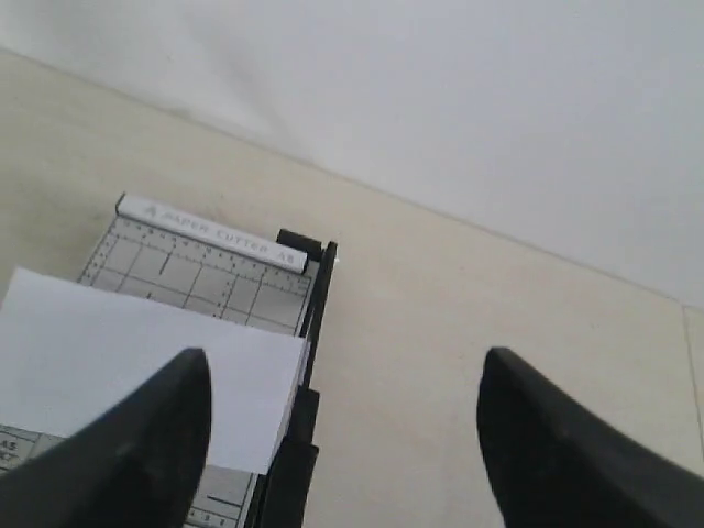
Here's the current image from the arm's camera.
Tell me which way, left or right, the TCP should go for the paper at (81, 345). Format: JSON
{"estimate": "left"}

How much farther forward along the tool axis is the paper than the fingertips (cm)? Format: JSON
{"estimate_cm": 24.0}

